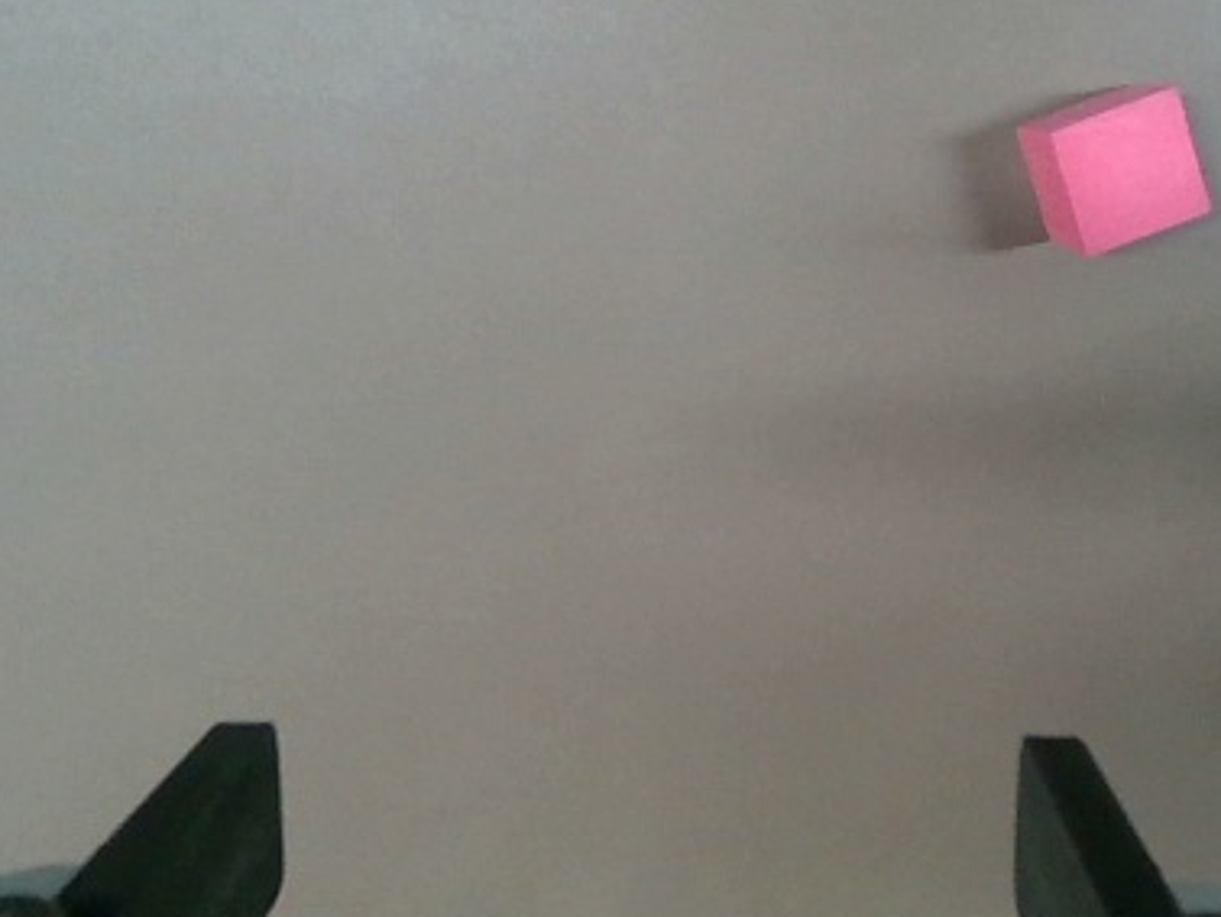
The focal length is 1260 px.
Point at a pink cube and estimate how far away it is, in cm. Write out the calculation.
Location: (1112, 157)
Opposite edges: (1038, 192), (1193, 146)
Apparent size = sqrt((1193 - 1038)**2 + (192 - 146)**2) = 162 px
Real size ~ 7.1 cm
Distance = focal length * real size / apparent size = 1260 * 7.1 / 162 = 55.2 cm
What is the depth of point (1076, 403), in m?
0.638
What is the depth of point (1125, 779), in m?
0.680
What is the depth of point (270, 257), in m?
0.614
